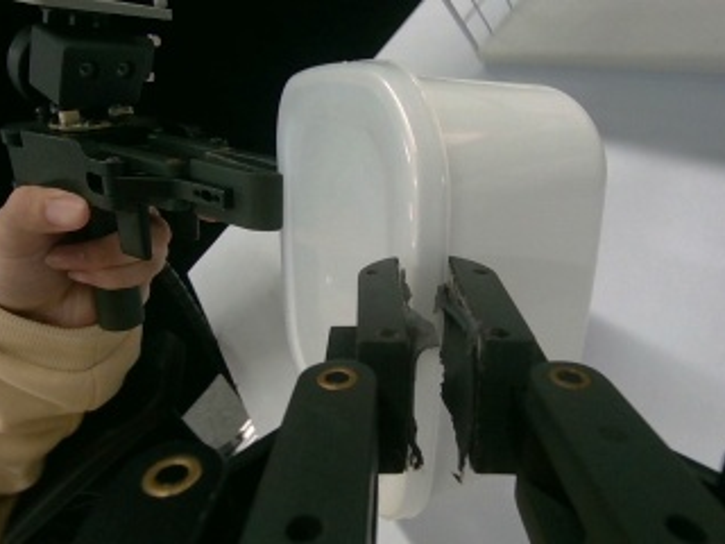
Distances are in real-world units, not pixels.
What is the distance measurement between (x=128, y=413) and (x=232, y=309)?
112mm

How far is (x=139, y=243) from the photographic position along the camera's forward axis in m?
0.21

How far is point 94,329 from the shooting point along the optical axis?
29.3cm

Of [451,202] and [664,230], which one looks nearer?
[451,202]

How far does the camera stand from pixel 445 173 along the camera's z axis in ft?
0.36

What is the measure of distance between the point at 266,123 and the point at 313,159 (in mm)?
1004

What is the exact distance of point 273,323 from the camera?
361mm

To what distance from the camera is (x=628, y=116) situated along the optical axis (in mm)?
247

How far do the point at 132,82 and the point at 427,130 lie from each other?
0.19m

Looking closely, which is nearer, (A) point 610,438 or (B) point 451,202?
(A) point 610,438

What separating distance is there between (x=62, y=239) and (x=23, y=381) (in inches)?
4.19

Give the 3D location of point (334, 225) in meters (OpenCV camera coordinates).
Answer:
(-0.010, -0.016, 0.176)

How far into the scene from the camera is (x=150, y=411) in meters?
0.39

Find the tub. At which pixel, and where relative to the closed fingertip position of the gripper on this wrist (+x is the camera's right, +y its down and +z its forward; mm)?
[436,180], offset (3, -27, -2)

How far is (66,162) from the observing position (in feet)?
0.68

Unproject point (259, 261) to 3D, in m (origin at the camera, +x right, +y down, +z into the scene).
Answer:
(-0.087, -0.009, 0.425)

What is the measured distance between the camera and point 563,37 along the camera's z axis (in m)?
0.29

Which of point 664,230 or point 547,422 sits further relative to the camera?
point 664,230
